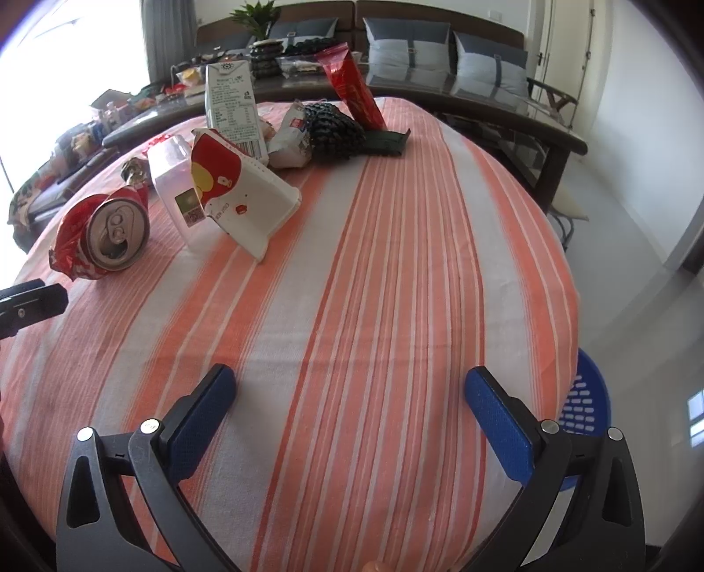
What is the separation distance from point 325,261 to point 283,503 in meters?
0.124

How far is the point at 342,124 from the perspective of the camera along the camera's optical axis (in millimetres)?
198

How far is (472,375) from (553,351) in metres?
0.058

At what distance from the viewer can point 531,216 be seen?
180 mm

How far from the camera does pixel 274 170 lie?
22.1cm

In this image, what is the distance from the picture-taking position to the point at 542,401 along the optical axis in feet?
0.315

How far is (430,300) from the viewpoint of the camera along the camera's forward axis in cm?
13.2

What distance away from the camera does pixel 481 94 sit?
49.0cm

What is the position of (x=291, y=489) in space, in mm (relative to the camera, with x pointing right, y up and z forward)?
(-22, -75, 80)

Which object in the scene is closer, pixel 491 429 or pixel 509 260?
pixel 491 429

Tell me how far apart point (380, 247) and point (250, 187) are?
0.084m

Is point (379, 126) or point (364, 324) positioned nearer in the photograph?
point (364, 324)

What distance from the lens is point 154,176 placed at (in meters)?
0.123

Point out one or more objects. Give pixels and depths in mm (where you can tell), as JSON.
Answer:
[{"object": "red-and-white paper carton", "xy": [247, 203], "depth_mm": 144}, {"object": "blue basket", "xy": [588, 405]}]

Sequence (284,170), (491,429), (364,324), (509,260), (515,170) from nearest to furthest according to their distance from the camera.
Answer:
1. (491,429)
2. (364,324)
3. (509,260)
4. (284,170)
5. (515,170)

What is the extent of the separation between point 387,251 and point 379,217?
35 mm

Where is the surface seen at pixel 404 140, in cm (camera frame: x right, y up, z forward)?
(5.5, 15.1, 23.9)

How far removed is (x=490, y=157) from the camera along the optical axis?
0.253 meters
